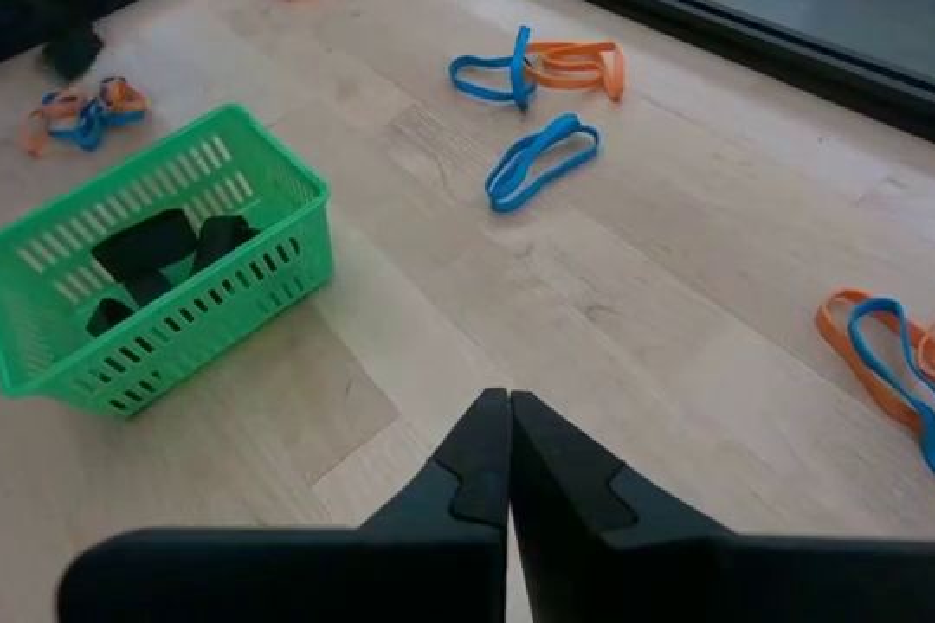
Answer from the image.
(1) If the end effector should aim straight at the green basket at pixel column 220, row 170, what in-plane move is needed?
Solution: Left by 14.7 cm; up by 2.1 cm
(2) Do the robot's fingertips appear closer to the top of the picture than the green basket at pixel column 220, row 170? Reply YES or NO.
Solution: NO
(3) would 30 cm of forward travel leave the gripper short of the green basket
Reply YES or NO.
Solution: NO
